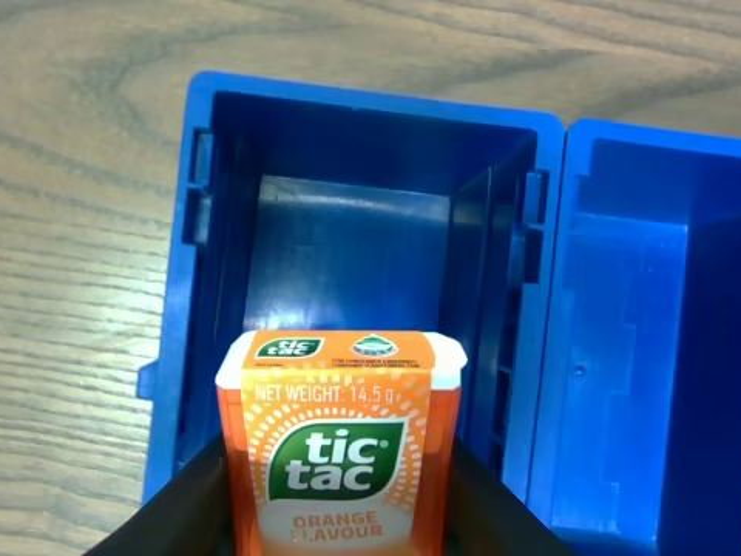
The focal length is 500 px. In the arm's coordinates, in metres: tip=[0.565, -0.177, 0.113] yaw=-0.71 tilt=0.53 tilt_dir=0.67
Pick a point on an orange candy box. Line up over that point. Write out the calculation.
Orange candy box: at (340, 448)
Spot straight below the gripper: (330, 464)
Gap right in the image ≈ 0.000 m
Gap up in the image ≈ 0.009 m
Image right, in the arm's axes = (cos(yaw), sin(yaw)) = (cos(-0.71), sin(-0.71)) = (0.758, -0.652)
Image up, in the arm's axes = (-sin(yaw), cos(yaw)) = (0.652, 0.758)
Move = gap right × image right + gap up × image up = 0.000 × (0.758, -0.652) + 0.009 × (0.652, 0.758) = (0.006, 0.007) m
Target = tip + move = (0.565, -0.177) + (0.006, 0.007) = (0.571, -0.170) m
Distance to move = √(0.006² + 0.007²) = 0.009 m
Already lined up (within 0.02 m)? 0.009 < 0.02, so yes
